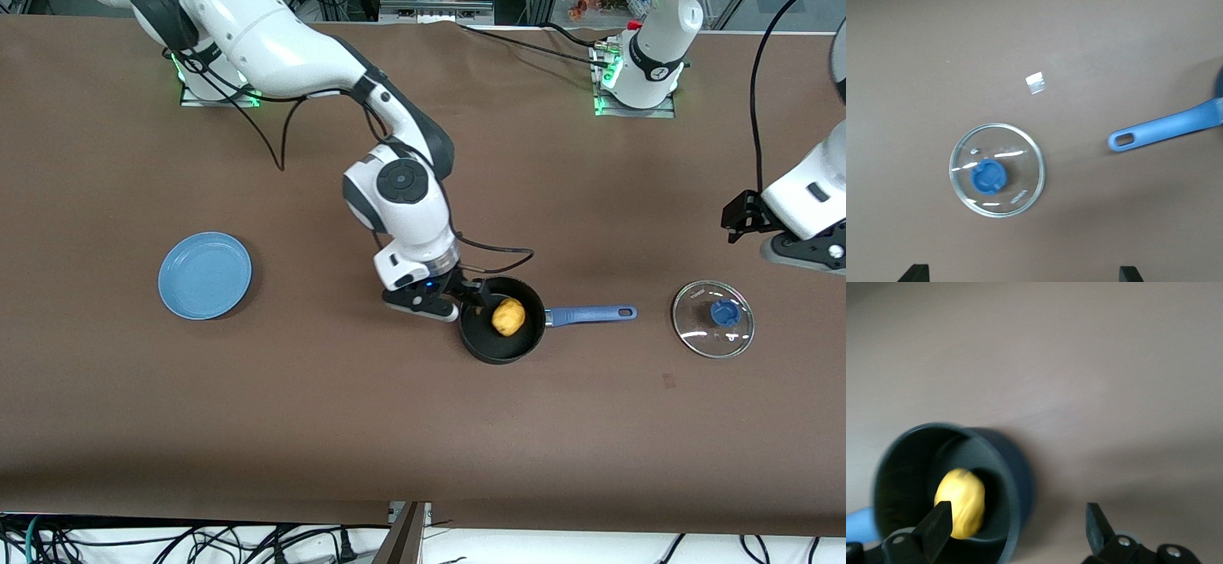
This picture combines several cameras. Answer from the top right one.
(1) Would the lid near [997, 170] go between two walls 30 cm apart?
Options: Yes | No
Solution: Yes
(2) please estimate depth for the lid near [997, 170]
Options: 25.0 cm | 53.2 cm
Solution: 53.2 cm
